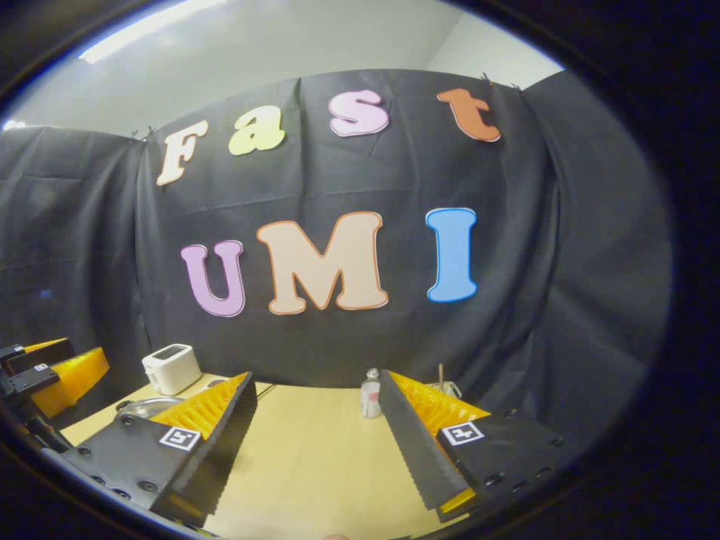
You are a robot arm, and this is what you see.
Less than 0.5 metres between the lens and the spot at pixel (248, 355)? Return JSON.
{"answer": false}
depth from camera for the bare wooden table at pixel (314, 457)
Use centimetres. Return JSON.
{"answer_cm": 39.5}
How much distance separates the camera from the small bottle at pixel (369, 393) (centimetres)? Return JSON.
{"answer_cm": 57.1}
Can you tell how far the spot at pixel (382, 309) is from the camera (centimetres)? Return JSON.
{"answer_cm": 70.9}
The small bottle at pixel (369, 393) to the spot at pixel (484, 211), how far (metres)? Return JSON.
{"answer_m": 0.679}
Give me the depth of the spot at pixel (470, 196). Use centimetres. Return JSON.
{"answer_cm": 65.1}
